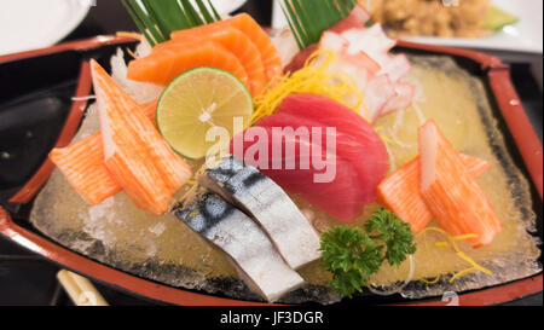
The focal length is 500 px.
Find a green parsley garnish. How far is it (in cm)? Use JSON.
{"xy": [365, 250], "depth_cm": 22.8}
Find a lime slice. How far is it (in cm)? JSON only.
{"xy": [201, 109], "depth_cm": 25.6}
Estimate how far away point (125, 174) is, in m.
0.247
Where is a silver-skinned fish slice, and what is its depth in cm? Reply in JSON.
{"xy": [239, 243], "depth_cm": 22.8}
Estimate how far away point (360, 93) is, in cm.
28.1
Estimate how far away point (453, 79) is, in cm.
35.6
